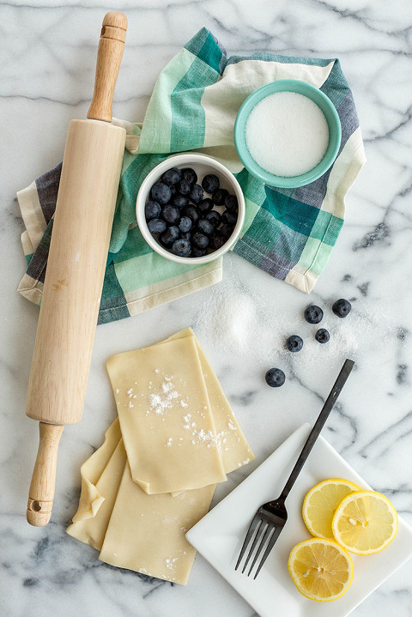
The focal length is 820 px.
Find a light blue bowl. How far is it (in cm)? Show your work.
Location: (318, 102)
Edge pixels: (259, 179), (316, 87)
Apparent size = √((316 − 259)² + (179 − 87)²) = 108 px
Actual size ≈ 8.8 cm
Depth = focal length × actual size / apparent size = 820 × 8.8 / 108 = 66.8 cm
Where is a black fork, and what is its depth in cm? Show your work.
Location: (275, 507)
Edge pixels: (243, 571), (351, 361)
Apparent size = √((351 − 243)² + (571 − 361)²) = 236 px
Actual size ≈ 20.3 cm
Depth = focal length × actual size / apparent size = 820 × 20.3 / 236 = 70.5 cm
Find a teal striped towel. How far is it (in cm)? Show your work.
Location: (210, 131)
Edge pixels: (20, 288), (352, 100)
Apparent size = √((352 − 20)² + (288 − 100)²) = 382 px
Actual size ≈ 33.0 cm
Depth = focal length × actual size / apparent size = 820 × 33.0 / 382 = 70.8 cm
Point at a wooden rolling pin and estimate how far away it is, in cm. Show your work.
Location: (77, 269)
Edge pixels: (34, 522), (112, 11)
Apparent size = √((112 − 34)² + (522 − 11)²) = 517 px
Actual size ≈ 41.9 cm
Depth = focal length × actual size / apparent size = 820 × 41.9 / 517 = 66.5 cm
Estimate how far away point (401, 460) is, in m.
0.731
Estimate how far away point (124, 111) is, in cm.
72.4
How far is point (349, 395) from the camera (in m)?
0.732
